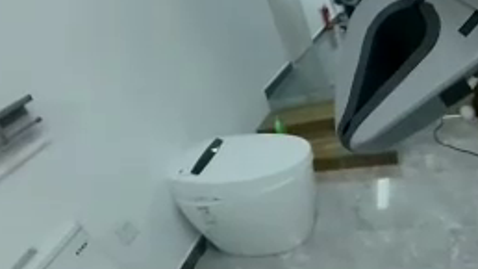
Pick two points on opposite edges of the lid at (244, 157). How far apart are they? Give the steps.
Real size ~ 58.3 cm
Endpoints: (181, 164), (310, 151)
Apparent size = sqrt((310 - 181)**2 + (164 - 151)**2) = 130 px
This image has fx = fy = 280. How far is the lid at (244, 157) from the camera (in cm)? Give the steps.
Distance from the camera = focal length * real size / apparent size = 280 * 58.3 / 130 = 125.6 cm
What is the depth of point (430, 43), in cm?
12.0
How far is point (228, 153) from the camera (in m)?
1.273
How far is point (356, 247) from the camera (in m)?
1.210
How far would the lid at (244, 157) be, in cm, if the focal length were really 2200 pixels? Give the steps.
Distance from the camera = focal length * real size / apparent size = 2200 * 58.3 / 130 = 986.6 cm
